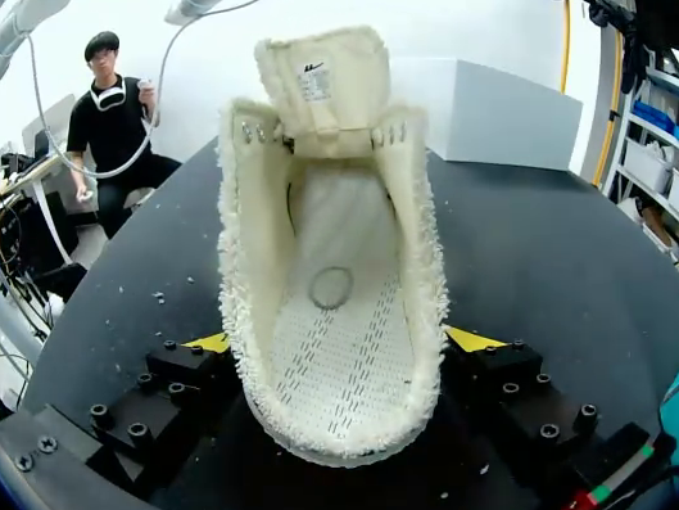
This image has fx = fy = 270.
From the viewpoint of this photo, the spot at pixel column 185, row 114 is 137 cm away.
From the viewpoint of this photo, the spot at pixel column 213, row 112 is 138 cm away.
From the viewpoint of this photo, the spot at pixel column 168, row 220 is 21 cm away.
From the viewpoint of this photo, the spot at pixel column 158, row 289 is 15 cm away.
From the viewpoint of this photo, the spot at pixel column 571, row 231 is 20 cm away.
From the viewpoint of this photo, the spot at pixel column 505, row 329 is 13 cm away.
